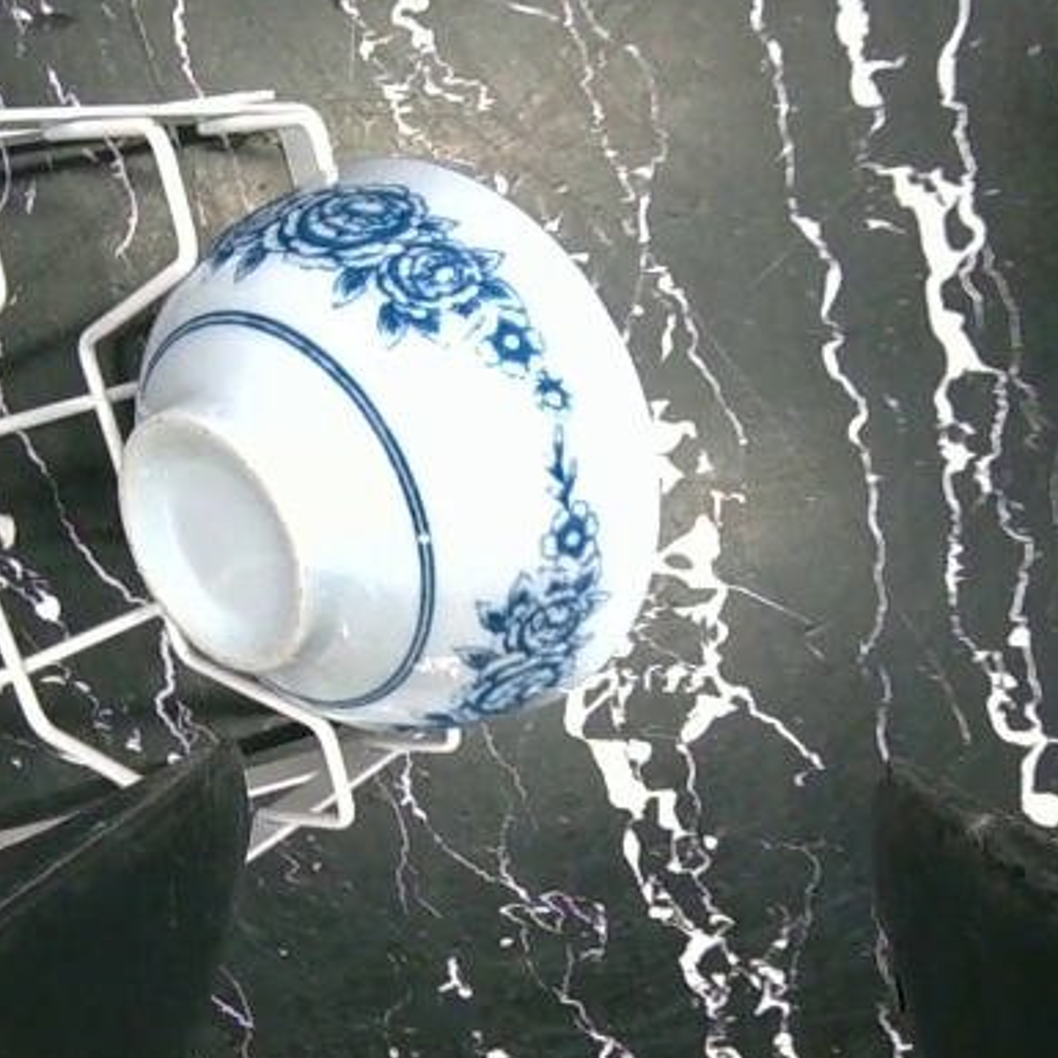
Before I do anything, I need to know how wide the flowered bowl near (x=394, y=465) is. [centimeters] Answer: 9.6
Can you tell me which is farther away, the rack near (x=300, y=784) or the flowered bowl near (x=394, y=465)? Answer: rack
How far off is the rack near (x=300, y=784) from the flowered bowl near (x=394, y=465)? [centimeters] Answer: 15.4
